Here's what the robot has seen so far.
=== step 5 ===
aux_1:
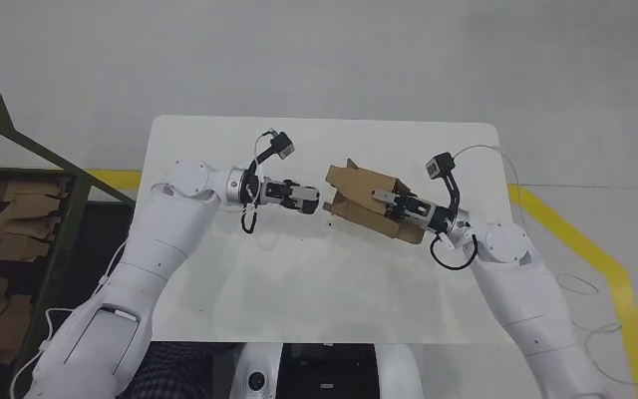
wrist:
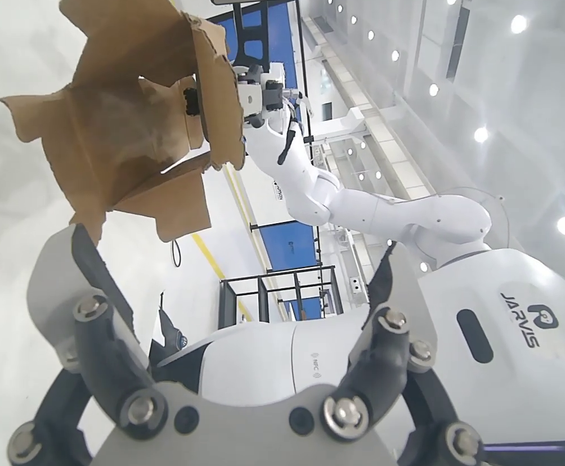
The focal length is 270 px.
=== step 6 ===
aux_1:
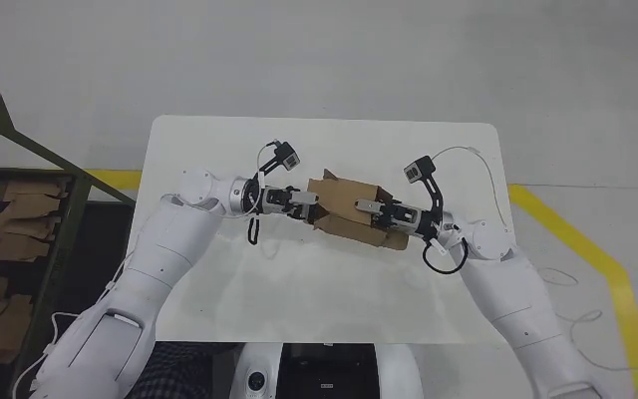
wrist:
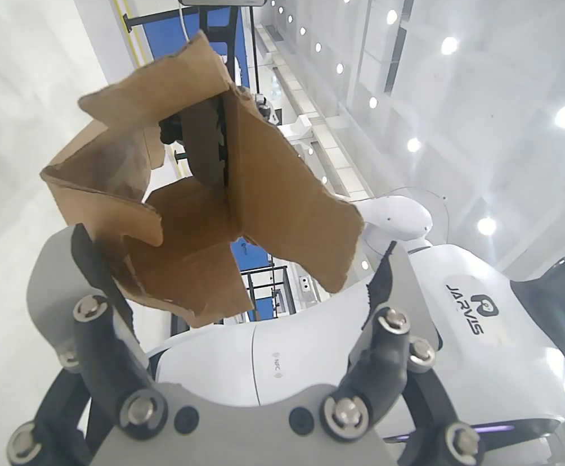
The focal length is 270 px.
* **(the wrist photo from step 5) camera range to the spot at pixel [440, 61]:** 454 cm
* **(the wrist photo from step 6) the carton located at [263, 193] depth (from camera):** 11 cm
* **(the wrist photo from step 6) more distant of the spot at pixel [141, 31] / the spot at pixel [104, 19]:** the spot at pixel [141, 31]
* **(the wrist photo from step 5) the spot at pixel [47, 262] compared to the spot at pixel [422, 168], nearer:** the spot at pixel [47, 262]
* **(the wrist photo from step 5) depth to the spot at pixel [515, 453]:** 32 cm
